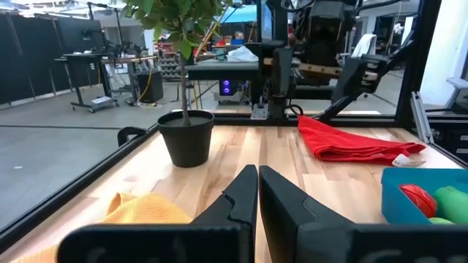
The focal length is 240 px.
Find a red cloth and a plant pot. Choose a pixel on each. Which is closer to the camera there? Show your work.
Red cloth: at (335, 145), depth ≈ 53.6 cm
Plant pot: at (187, 139), depth ≈ 48.2 cm
Comparison: 48.2 < 53.6
Answer: plant pot
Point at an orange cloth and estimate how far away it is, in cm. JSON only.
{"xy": [147, 209], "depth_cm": 33.4}
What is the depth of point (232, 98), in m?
3.55
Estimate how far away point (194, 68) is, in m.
1.10
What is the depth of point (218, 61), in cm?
120.5
